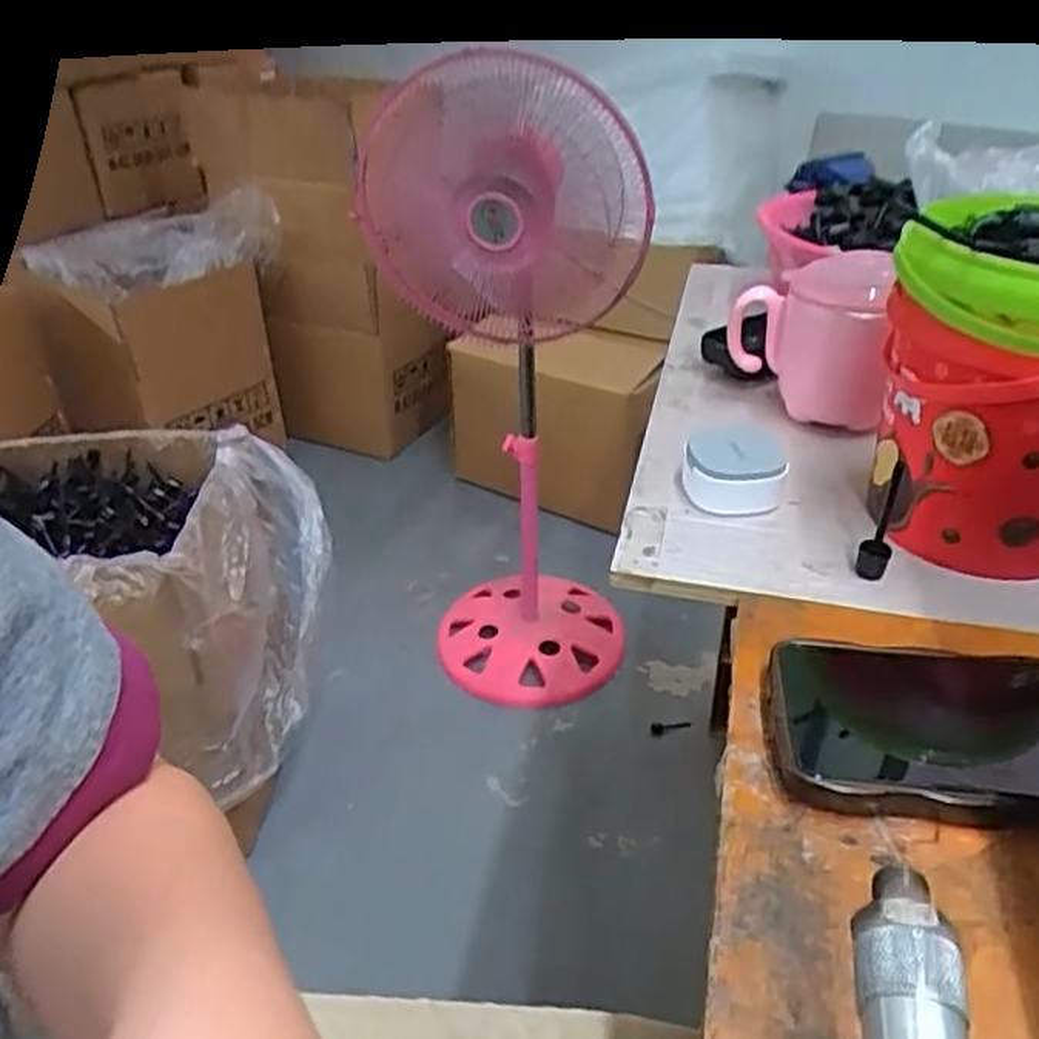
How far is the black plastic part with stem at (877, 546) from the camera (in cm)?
42.0
